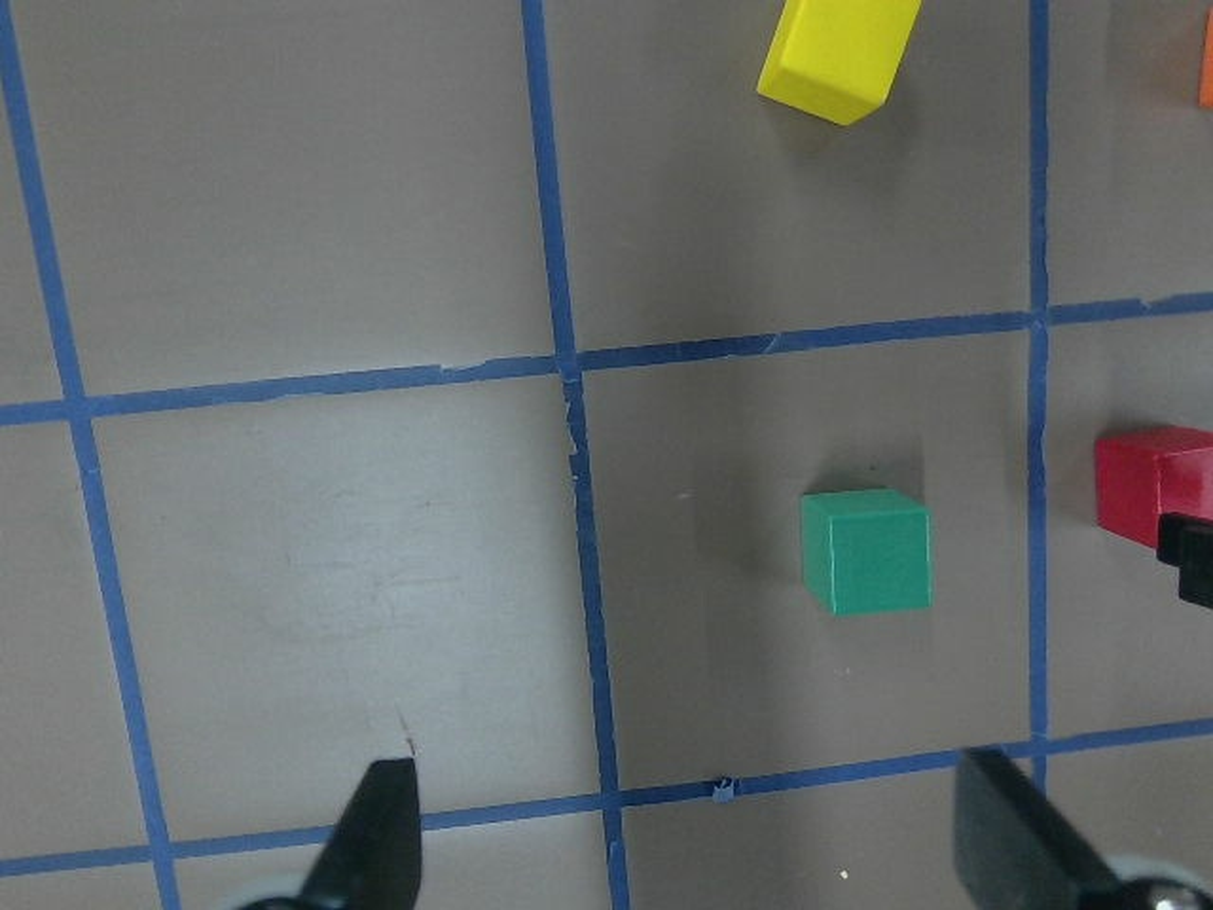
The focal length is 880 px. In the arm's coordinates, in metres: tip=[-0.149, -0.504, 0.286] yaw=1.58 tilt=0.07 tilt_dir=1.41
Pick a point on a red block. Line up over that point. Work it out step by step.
Red block: at (1151, 473)
Where the gripper would land: (599, 500)
Offset right in the image ≈ 0.263 m
Offset up in the image ≈ 0.014 m
Image right, in the arm's axes = (cos(yaw), sin(yaw)) = (cos(1.58), sin(1.58)) = (-0.009, 1.000)
Image up, in the arm's axes = (-sin(yaw), cos(yaw)) = (-1.000, -0.009)
Move = offset right × image right + offset up × image up = 0.263 × (-0.009, 1.000) + 0.014 × (-1.000, -0.009) = (-0.016, 0.263) m
New position = tip + move = (-0.149, -0.504) + (-0.016, 0.263) = (-0.165, -0.241) m
Length of the move = √((-0.016)² + 0.263²) = 0.263 m
Lined up before the move (within 0.02 m)? 0.263 ≥ 0.02, so no
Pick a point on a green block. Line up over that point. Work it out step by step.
Green block: at (865, 539)
Where the gripper would land: (599, 500)
Offset right in the image ≈ 0.121 m
Offset up in the image ≈ -0.013 m
Image right, in the arm's axes = (cos(yaw), sin(yaw)) = (cos(1.58), sin(1.58)) = (-0.009, 1.000)
Image up, in the arm's axes = (-sin(yaw), cos(yaw)) = (-1.000, -0.009)
Move = offset right × image right + offset up × image up = 0.121 × (-0.009, 1.000) + (-0.013) × (-1.000, -0.009) = (0.012, 0.121) m
New position = tip + move = (-0.149, -0.504) + (0.012, 0.121) = (-0.137, -0.383) m
Length of the move = √(0.012² + 0.121²) = 0.122 m
Lined up before the move (within 0.02 m)? 0.122 ≥ 0.02, so no
